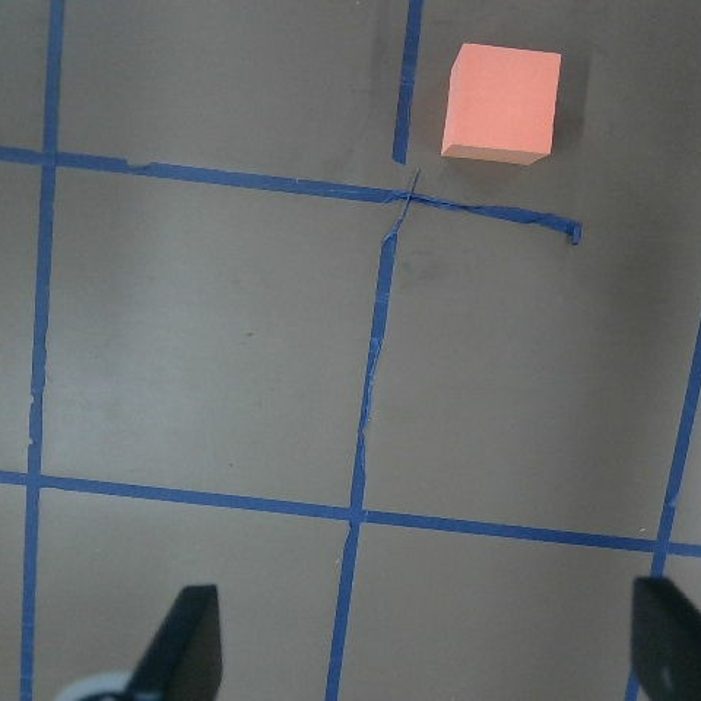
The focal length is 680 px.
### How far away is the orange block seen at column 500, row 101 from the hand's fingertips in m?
0.337 metres

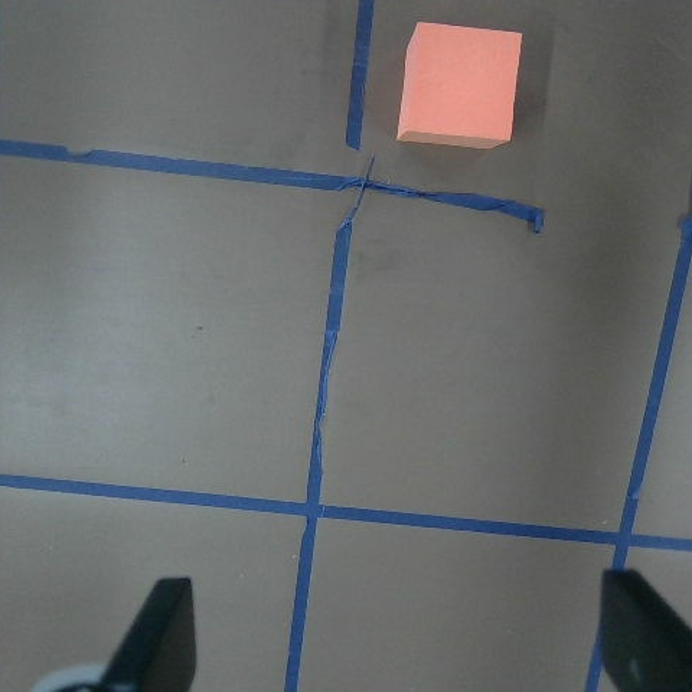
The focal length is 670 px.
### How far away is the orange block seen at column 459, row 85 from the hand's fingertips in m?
0.312 metres

